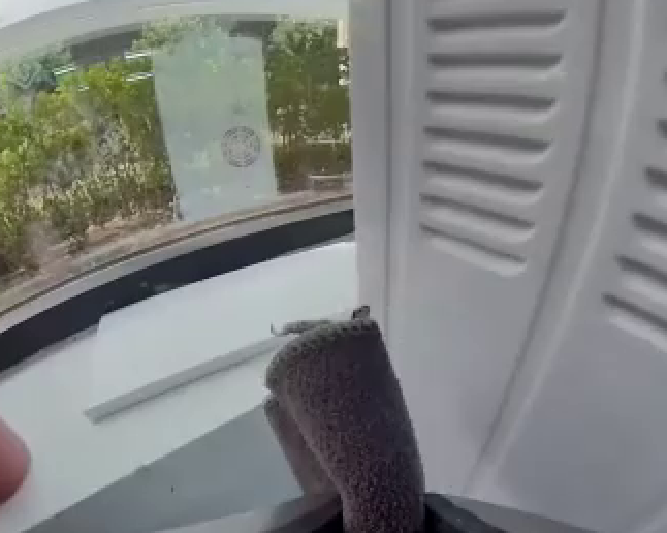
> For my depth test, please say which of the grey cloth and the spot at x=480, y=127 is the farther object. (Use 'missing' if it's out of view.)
The farther one is the spot at x=480, y=127.
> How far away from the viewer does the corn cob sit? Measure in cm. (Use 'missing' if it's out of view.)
missing
